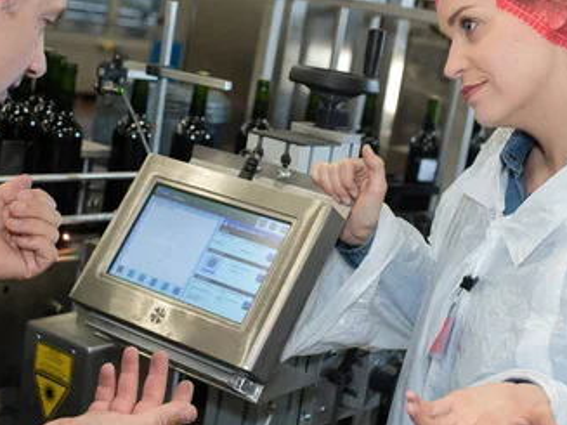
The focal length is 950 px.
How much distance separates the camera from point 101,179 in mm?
2005

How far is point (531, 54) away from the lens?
122 centimetres

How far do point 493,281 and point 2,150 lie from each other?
113 centimetres

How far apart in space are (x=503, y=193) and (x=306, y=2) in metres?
1.17

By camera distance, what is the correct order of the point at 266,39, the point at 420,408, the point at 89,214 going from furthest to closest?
the point at 266,39 → the point at 89,214 → the point at 420,408

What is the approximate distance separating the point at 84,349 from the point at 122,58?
665mm

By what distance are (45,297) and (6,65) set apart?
849mm

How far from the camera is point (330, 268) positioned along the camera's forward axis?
1.49 meters

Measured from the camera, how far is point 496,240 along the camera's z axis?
4.24 feet

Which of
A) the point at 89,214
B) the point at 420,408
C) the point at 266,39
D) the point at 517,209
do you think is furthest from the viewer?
the point at 266,39

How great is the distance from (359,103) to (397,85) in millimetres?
226

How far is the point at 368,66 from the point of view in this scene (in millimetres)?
1681

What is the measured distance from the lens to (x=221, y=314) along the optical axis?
1320mm

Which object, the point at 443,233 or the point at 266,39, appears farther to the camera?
the point at 266,39

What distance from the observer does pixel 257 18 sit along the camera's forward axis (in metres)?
2.61

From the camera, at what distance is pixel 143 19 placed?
653 cm

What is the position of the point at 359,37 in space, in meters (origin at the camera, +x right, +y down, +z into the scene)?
(0.21, -0.47, 2.55)

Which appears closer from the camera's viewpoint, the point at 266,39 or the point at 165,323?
the point at 165,323

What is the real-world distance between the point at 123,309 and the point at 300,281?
28 centimetres

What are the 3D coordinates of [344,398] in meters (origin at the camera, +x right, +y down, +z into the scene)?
(0.11, 0.32, 1.67)

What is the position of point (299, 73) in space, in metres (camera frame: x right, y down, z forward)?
(0.03, -0.23, 1.60)

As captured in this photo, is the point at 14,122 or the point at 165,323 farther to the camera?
the point at 14,122

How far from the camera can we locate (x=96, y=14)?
242 inches
